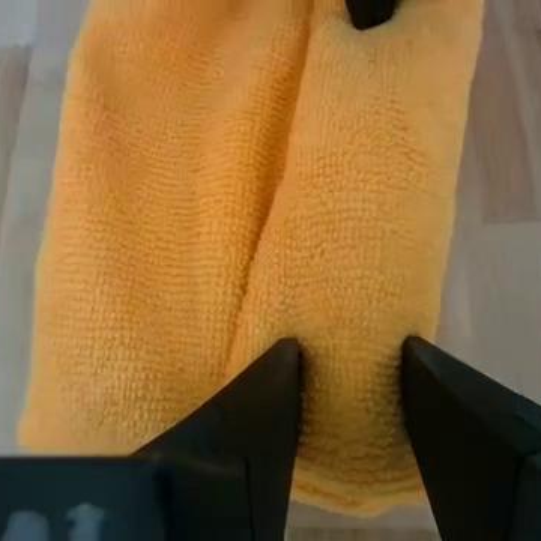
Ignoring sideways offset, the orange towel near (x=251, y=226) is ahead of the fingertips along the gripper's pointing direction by 21 millimeters.
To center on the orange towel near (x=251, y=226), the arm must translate left.
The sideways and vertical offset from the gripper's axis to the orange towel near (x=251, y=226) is 22 millimeters to the left and 26 millimeters up.
